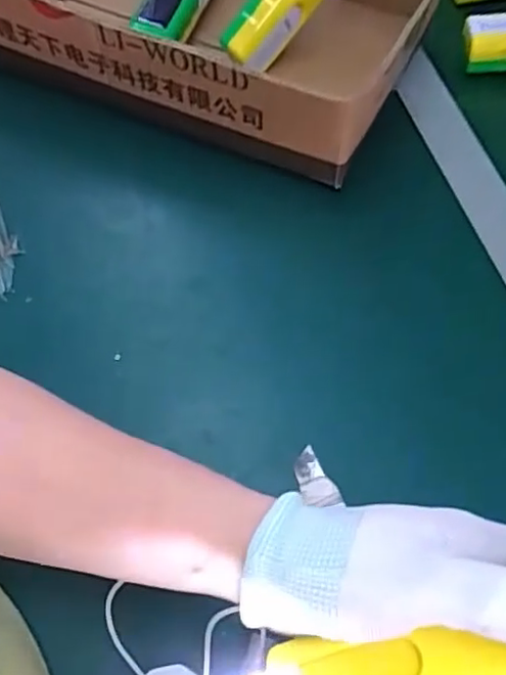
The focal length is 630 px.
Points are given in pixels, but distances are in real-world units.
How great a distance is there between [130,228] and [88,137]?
100 millimetres

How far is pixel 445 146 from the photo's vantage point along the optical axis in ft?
1.791

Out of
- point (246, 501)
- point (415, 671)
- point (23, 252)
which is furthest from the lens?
point (23, 252)

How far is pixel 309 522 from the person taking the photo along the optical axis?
0.783 ft

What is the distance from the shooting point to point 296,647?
24.1 centimetres

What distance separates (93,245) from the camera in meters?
0.494

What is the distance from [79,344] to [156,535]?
22.5cm

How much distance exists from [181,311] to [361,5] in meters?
0.330

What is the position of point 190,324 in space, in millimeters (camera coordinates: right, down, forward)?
(-44, -5, 452)

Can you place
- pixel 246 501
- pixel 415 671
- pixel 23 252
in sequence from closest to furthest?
pixel 415 671 < pixel 246 501 < pixel 23 252

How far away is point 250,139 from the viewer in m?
0.503

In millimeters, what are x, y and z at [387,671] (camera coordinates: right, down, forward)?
(51, 127, 223)

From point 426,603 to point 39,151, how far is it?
478 millimetres

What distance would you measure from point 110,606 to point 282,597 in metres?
0.162

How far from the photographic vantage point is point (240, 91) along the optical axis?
1.534 ft

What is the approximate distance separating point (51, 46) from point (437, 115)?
30.6cm

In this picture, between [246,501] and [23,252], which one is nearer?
[246,501]

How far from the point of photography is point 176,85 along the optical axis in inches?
19.37

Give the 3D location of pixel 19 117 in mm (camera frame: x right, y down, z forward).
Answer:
(-192, -174, 556)

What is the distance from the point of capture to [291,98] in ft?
1.489

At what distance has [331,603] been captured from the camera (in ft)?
0.712

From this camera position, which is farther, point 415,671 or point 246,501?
point 246,501
